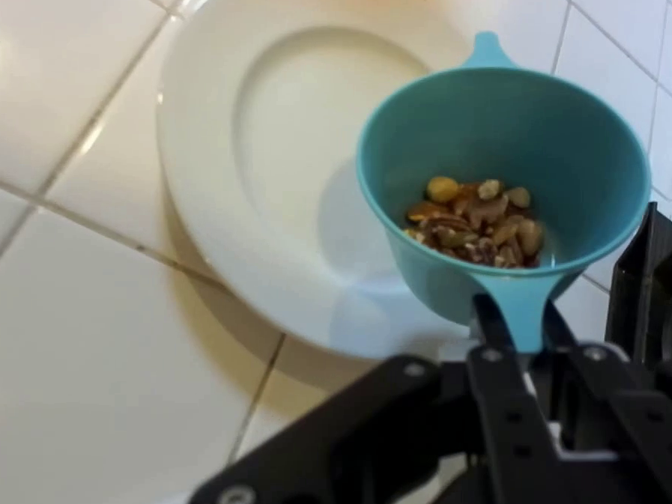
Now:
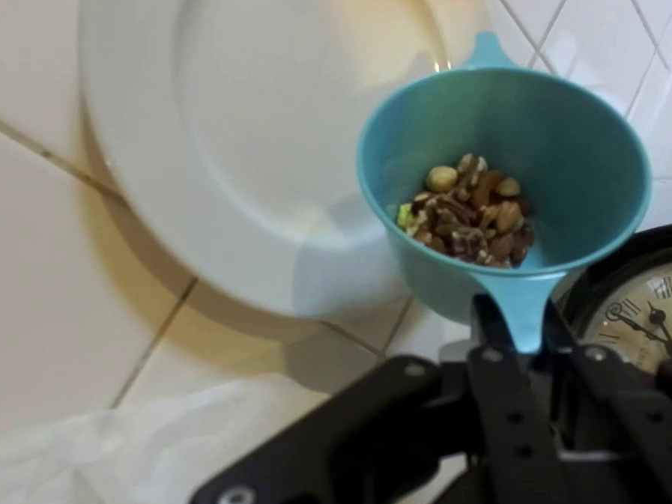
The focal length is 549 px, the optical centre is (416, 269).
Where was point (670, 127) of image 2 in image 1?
out of view
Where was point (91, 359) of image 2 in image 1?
[197, 433]
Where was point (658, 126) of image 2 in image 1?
out of view
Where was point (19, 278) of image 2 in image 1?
[127, 360]
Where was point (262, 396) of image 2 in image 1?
hidden
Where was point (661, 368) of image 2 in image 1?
on the gripper
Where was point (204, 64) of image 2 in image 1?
[260, 153]
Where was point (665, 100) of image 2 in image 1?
out of view
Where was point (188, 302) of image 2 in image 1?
[276, 367]
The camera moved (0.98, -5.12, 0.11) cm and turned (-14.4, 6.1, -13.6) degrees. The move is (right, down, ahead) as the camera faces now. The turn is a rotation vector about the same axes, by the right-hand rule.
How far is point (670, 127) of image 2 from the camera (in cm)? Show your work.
Same point in image 1: out of view, so can't triangulate
Depth by eye ~ 45.2 cm
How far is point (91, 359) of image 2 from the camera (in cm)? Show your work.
Same point in image 1: (197, 433)
Lens distortion: small
Without the rotation = (197, 433) rotated by (14.4, -6.1, 13.6) degrees = (117, 233)
Disparity in y = 233 - 359 = -126 px
Pixels from centre = 233 - 269 = -36 px
Depth = (focal length * move down - pixels from centre * move ahead) / disparity = (549 * (-5.12) - (-36) * 0.11) / (-126) = (-2810.88 - (-3.96)) / (-126) = -2806.92 / (-126) = 22.3 cm
